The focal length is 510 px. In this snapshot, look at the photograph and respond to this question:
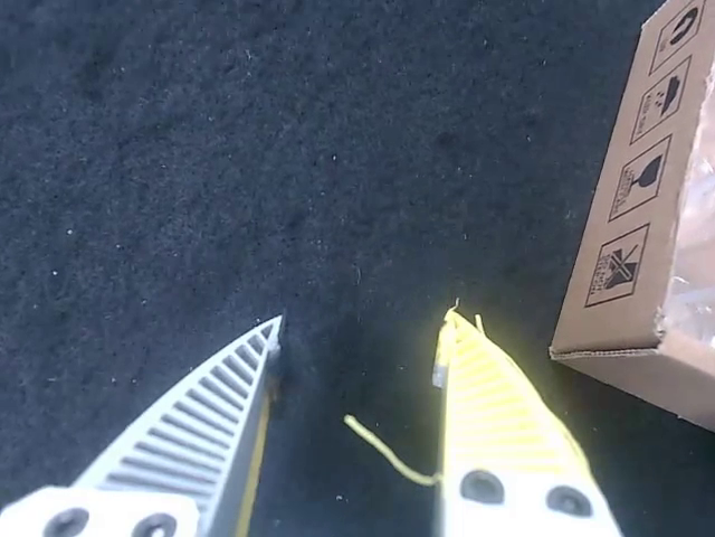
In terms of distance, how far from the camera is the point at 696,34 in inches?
6.30

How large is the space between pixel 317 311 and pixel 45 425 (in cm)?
8.5

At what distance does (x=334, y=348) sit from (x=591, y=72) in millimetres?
147

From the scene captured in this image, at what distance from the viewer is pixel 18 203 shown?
0.524 ft

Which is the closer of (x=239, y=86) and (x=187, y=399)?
(x=187, y=399)

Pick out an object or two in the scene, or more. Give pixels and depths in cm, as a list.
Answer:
- cardboard box (648, 224): 14.5 cm

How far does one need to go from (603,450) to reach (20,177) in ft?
0.675

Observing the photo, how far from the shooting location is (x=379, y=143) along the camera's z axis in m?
0.181

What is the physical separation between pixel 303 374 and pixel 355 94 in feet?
0.330

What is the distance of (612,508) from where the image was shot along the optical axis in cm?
16.0

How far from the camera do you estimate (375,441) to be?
15.5cm

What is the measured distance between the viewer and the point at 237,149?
173mm

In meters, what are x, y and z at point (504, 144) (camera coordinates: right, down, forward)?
(0.059, -0.043, 0.187)

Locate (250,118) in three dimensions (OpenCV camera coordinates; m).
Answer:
(-0.032, -0.050, 0.177)

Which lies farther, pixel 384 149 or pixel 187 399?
pixel 384 149

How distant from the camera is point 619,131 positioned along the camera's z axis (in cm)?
18.9

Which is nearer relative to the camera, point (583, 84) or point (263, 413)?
point (263, 413)

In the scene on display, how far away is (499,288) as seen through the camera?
0.568ft
